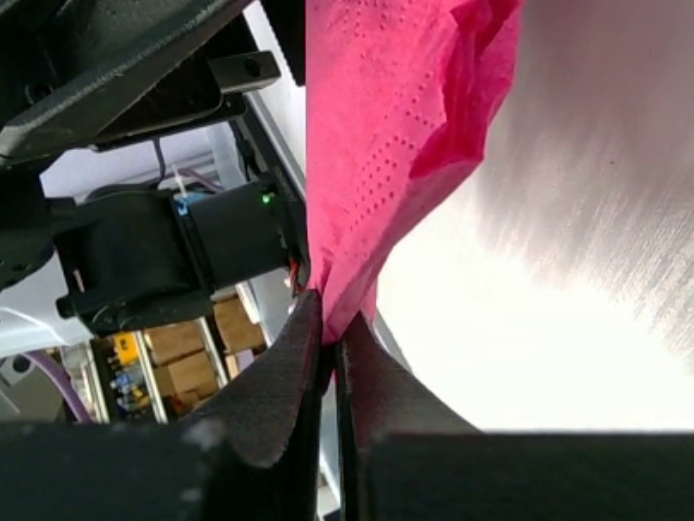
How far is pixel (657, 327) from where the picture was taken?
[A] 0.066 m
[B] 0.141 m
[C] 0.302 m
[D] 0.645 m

B

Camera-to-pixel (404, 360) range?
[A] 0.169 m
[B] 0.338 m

B

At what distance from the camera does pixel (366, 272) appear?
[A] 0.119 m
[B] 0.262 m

A

